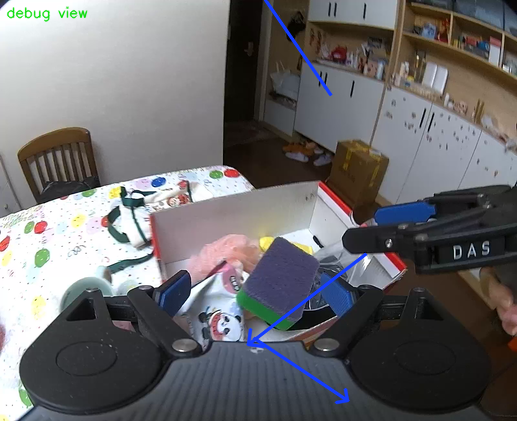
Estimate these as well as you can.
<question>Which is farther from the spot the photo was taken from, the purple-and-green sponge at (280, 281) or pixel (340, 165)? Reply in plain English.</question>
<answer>Pixel (340, 165) is farther.</answer>
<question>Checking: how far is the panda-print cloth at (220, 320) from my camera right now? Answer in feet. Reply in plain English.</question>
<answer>It's roughly 0.8 ft from the lens.</answer>
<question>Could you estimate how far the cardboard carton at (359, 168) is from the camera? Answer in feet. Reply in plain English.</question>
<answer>That's 5.1 ft.</answer>
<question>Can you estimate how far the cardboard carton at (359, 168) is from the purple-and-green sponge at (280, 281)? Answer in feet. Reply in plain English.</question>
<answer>Somewhere around 5.1 ft.</answer>
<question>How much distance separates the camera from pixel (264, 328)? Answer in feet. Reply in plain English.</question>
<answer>Estimated at 0.9 ft.</answer>
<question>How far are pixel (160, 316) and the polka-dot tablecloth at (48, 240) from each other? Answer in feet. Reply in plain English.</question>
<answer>Around 1.6 ft, point to point.</answer>
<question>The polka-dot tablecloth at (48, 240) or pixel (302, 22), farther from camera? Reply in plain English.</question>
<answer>It would be pixel (302, 22).</answer>
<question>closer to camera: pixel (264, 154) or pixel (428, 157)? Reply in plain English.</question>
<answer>Pixel (428, 157), I think.</answer>
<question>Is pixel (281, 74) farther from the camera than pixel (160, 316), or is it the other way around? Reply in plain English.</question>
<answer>It's pixel (281, 74).</answer>
